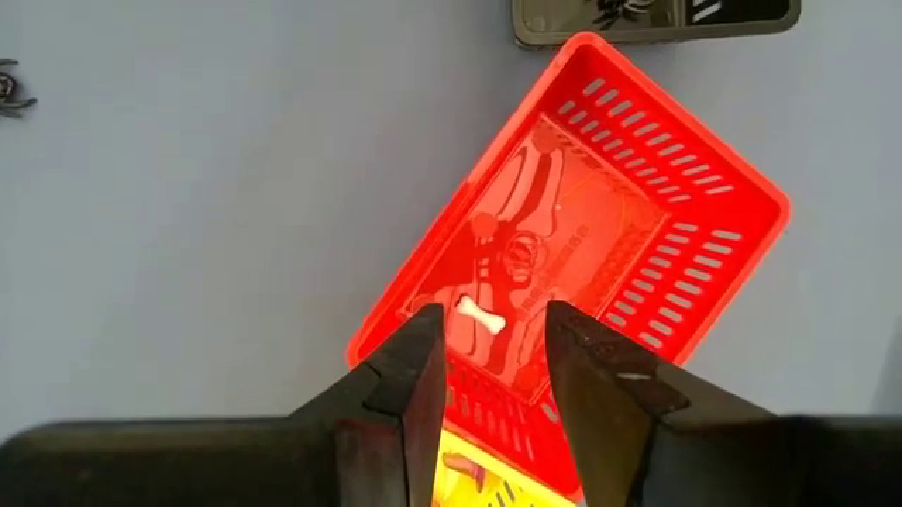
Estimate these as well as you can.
Relative to the yellow basket at (458, 479), the red basket at (612, 216) is on the right in the image.
The answer for where the yellow basket at (458, 479) is vertically in the image relative to the red basket at (612, 216) is down.
Along the image's vertical axis, the bone is displaced from the yellow basket at (458, 479) in this direction: up.
